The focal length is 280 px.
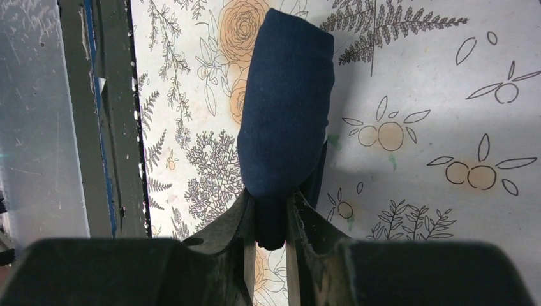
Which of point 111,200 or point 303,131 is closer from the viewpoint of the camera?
point 303,131

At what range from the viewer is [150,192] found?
239 millimetres

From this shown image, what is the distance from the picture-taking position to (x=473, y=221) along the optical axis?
0.108m

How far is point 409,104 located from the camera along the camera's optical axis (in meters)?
0.115

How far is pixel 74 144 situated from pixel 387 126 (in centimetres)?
32.9

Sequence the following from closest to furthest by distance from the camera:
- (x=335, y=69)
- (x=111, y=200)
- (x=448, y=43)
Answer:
(x=448, y=43) → (x=335, y=69) → (x=111, y=200)

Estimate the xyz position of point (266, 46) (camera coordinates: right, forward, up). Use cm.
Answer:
(-0.2, 11.0, 4.4)

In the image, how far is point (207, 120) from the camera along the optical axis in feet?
0.607

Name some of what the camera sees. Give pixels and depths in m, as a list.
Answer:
- floral tablecloth (421,77): 0.111 m

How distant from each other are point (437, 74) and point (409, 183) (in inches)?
1.82

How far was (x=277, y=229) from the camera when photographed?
0.125 m

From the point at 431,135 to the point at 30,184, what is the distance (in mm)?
550

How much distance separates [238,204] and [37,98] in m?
0.385

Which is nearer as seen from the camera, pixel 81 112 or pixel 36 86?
pixel 81 112

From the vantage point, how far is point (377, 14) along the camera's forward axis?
11.6cm

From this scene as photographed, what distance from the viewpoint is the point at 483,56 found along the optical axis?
0.323ft

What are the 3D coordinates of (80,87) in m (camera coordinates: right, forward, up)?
(-0.195, 0.276, 0.069)

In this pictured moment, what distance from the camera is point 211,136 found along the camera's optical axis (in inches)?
7.27
